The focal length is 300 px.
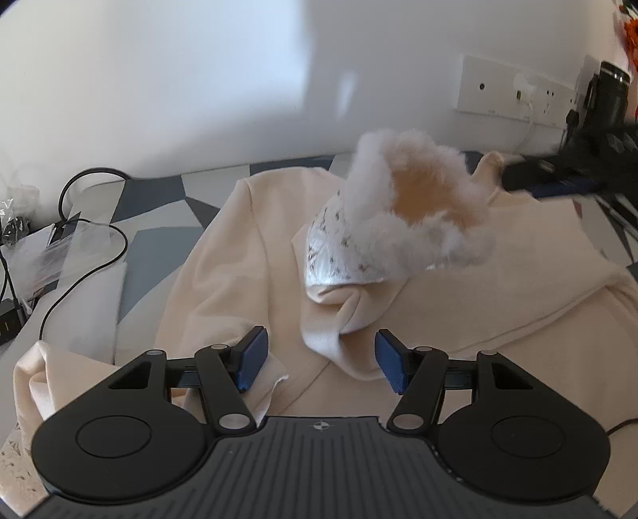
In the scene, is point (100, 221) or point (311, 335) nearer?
point (311, 335)

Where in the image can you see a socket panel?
(503,92)

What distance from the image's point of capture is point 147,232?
0.904 feet

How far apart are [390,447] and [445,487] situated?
1.5cm

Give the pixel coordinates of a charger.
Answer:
(8, 323)

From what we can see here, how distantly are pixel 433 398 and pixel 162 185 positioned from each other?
377mm

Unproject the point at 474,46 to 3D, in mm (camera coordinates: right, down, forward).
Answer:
(207, -292, 280)

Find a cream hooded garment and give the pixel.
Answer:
[479,280]

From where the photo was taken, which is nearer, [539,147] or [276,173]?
[276,173]

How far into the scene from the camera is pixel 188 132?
31.8 cm

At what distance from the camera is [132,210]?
0.30 meters

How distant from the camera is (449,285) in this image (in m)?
0.19

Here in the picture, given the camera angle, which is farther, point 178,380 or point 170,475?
point 178,380

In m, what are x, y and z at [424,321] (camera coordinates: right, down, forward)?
(0.065, 0.036, 0.177)

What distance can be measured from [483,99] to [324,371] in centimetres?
41.9

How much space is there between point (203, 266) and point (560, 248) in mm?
316

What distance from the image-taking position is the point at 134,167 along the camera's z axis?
328 mm

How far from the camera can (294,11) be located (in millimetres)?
238

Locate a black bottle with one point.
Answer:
(610, 96)

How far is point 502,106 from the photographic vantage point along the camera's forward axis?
0.35 meters

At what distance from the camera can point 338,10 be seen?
9.59 inches
